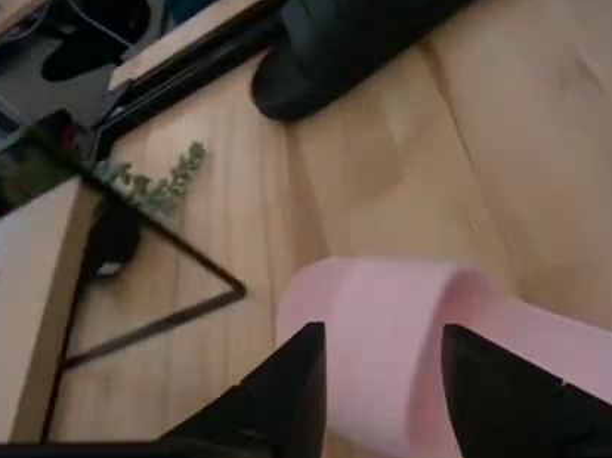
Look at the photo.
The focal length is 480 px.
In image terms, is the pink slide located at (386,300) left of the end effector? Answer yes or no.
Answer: no
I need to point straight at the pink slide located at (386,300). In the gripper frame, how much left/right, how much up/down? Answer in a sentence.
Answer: The alignment correction needed for the pink slide located at (386,300) in the gripper frame is 1.2 cm to the right and 4.6 cm down.
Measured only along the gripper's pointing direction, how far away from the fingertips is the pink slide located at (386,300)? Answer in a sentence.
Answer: Moving straight along its axis, the tool tip reaches the level of the pink slide located at (386,300) after 13.0 cm.
